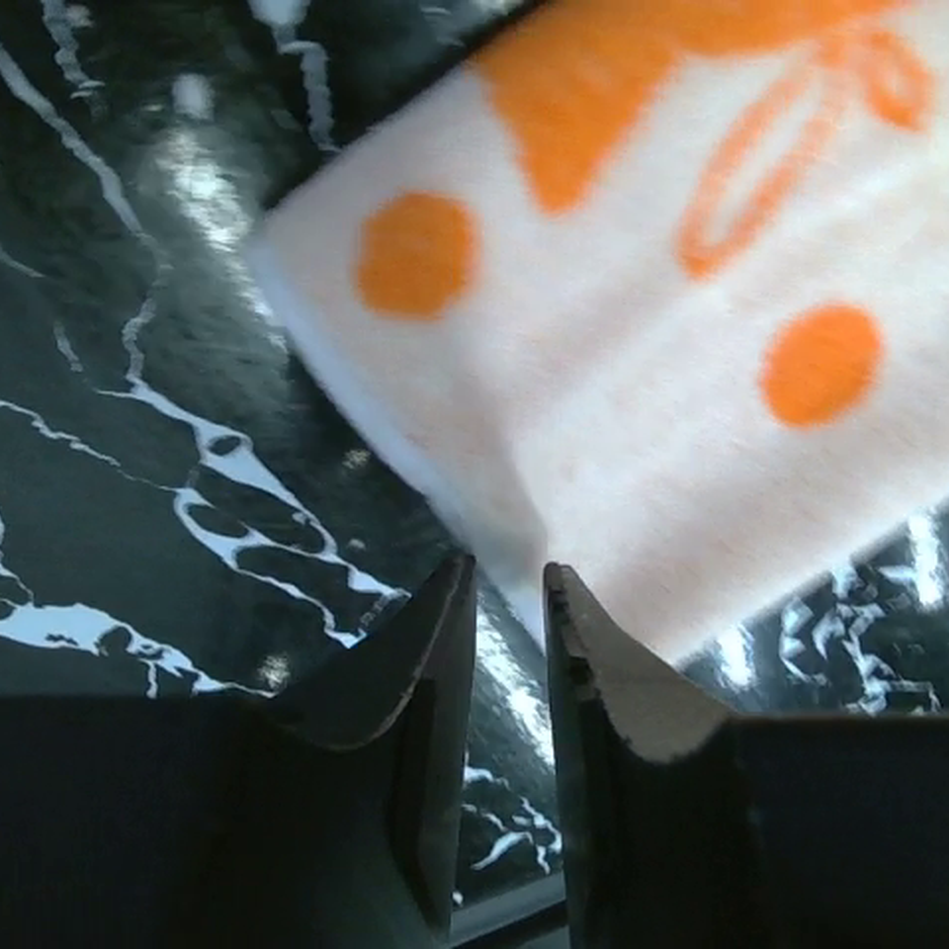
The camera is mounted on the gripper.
Q: Question for the scene: gripper goes 2.6 inches ahead in its facing direction — is the towel at pixel (698, 291) still beyond it? Write 1 for yes and 0 for no.
A: 0
Q: To center the gripper on the towel at pixel (698, 291), go left or right? Tell me briefly.
A: Right, judging by the image.
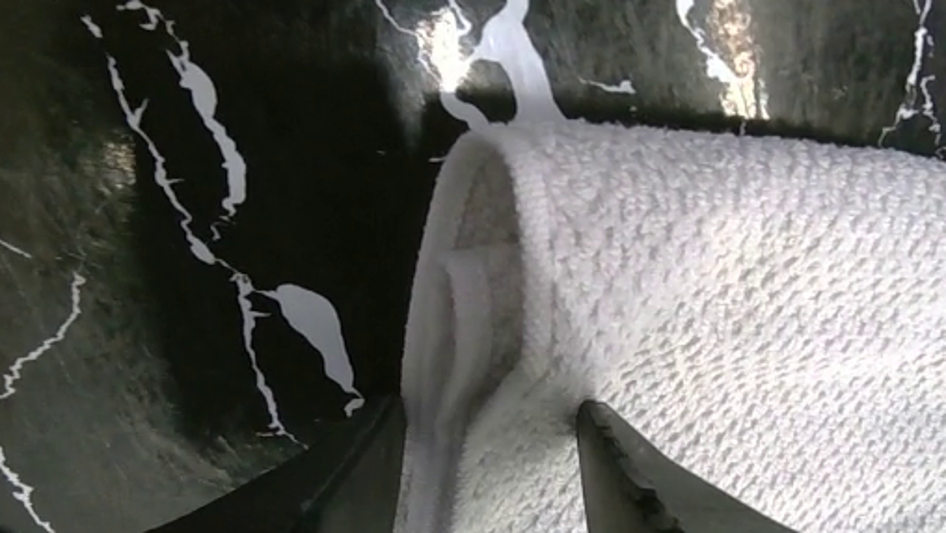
Q: To center the gripper on the towel at pixel (842, 330), go left or right? Tell me briefly.
A: Right, judging by the image.
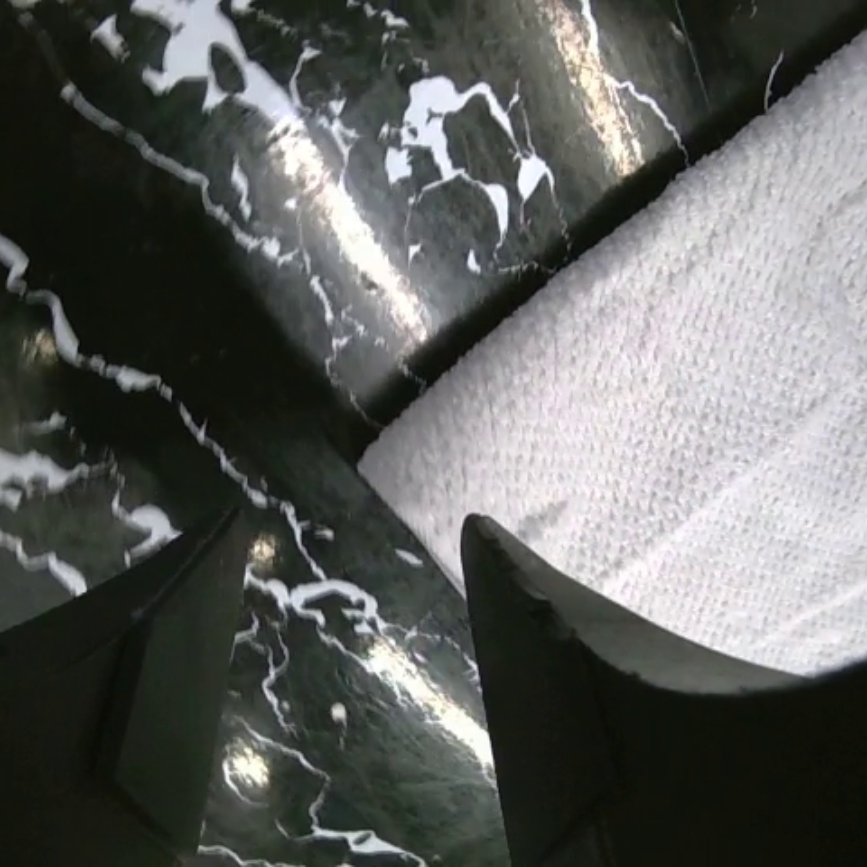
Q: To center the gripper on the towel at pixel (698, 423), go left or right? Tell me briefly.
A: Right, judging by the image.
